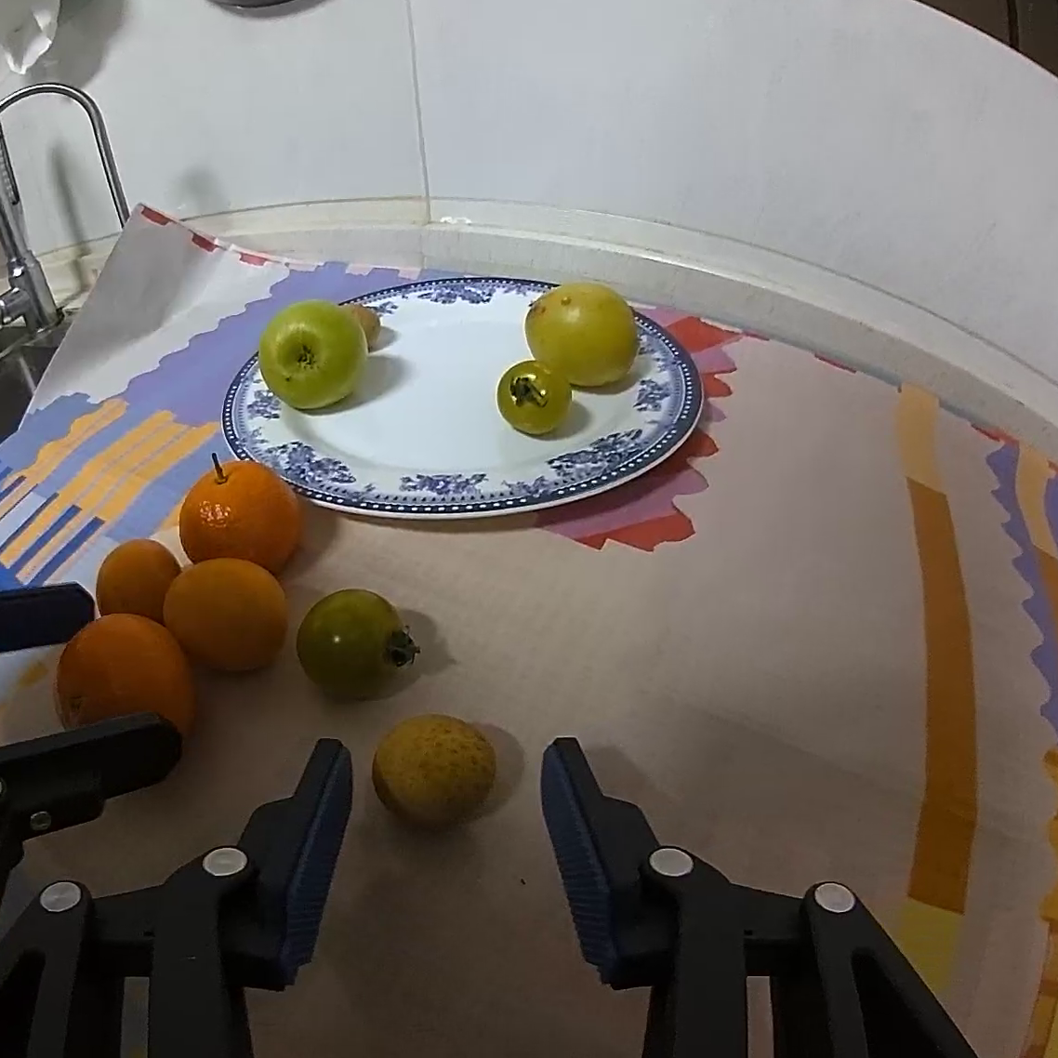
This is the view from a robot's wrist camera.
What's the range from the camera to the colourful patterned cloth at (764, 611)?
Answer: About 16.2 cm.
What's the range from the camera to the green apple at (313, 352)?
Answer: About 21.9 cm.
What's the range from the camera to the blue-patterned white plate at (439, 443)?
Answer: About 22.1 cm.
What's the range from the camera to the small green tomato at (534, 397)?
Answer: About 20.3 cm.
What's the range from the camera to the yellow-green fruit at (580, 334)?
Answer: About 21.3 cm.
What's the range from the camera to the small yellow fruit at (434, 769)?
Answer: About 11.8 cm.
